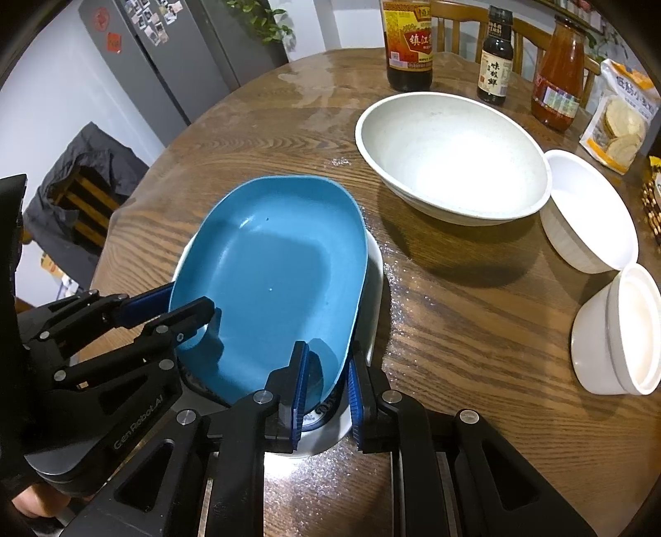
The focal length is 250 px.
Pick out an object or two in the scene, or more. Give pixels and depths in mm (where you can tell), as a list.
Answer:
- white plate [374, 281]: 138 mm
- smaller white bowl [590, 210]
- big white bowl [450, 157]: 179 mm
- blue square plate [269, 281]: 151 mm

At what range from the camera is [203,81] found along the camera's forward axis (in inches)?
30.31

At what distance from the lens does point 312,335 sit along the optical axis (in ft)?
0.43

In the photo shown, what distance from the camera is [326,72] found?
33.1 cm

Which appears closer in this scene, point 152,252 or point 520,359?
point 520,359

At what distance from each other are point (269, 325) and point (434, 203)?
110mm

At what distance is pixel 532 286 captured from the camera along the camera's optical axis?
0.14 meters

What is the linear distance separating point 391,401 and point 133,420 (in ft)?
0.30

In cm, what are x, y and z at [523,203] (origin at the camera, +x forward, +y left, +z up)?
(12.8, -13.1, 5.3)

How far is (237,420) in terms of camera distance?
0.06 meters

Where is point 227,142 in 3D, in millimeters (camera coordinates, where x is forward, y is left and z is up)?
(277, 132, 181)

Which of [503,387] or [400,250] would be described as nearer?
[503,387]

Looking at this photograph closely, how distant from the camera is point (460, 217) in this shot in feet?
0.39

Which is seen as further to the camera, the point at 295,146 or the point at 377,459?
the point at 295,146

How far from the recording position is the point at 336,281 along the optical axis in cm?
13.7

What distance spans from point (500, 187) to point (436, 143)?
6.6 centimetres

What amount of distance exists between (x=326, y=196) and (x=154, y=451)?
0.14 metres

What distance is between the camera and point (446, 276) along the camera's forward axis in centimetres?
15.7
